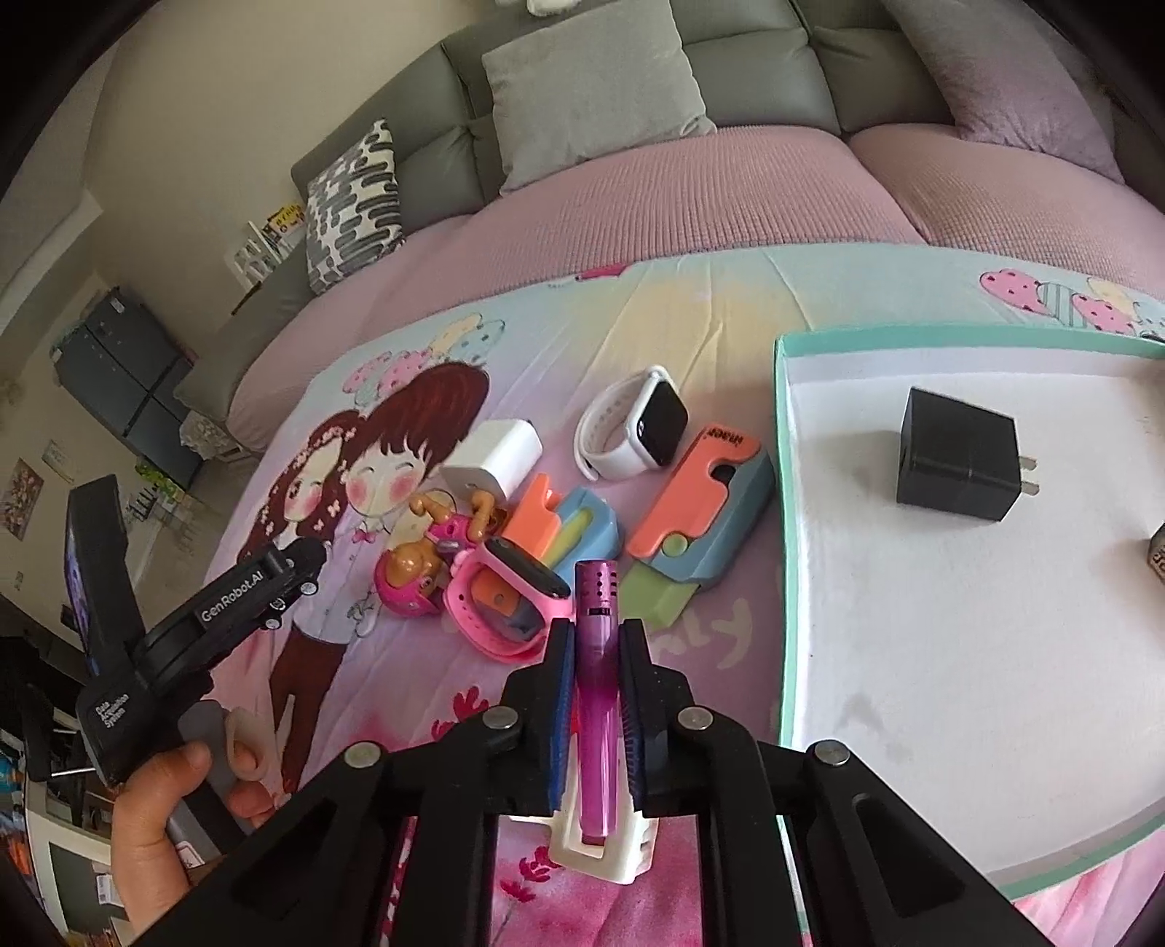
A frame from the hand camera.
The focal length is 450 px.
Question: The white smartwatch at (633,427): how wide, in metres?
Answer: 0.061 metres

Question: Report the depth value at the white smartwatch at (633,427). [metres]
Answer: 0.197 metres

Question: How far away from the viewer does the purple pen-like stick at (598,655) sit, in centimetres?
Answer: 11.0 centimetres

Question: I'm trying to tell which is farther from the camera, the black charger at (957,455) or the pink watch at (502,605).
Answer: the pink watch

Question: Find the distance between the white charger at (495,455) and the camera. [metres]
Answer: 0.227 metres

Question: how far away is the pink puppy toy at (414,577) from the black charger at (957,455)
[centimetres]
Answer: 24.4 centimetres

